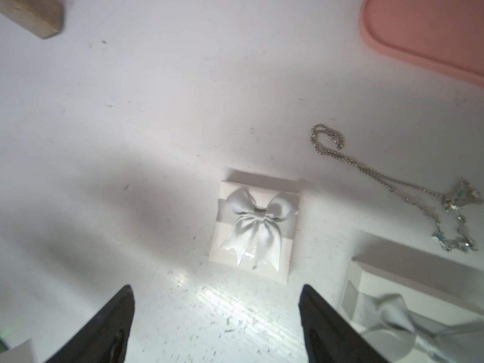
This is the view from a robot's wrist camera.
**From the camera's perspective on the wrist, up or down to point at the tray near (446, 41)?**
Nudge it up.

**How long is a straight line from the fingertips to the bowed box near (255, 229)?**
Approximately 9.2 centimetres.

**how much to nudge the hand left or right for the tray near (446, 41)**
For the tray near (446, 41): 18.0 centimetres right.

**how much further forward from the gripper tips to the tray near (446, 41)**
The tray near (446, 41): 12.8 centimetres.

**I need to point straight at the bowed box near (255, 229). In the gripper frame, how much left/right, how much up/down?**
It's 3.3 centimetres right and 3.0 centimetres down in the gripper's frame.

